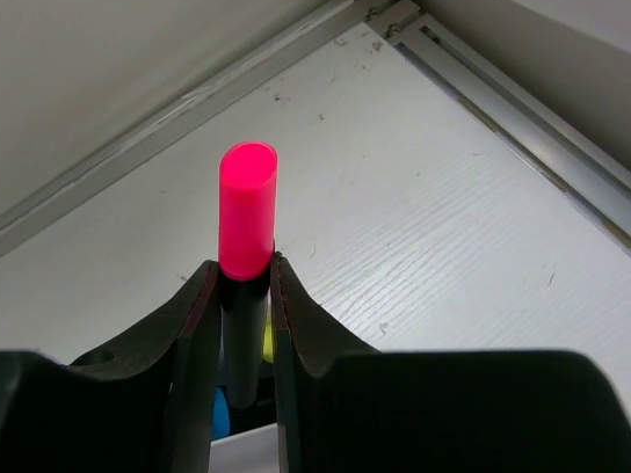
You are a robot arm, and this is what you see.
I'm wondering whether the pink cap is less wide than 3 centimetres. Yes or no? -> yes
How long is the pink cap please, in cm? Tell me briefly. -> Looks like 4.0 centimetres.
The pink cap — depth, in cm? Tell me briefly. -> It's 12.2 centimetres away.
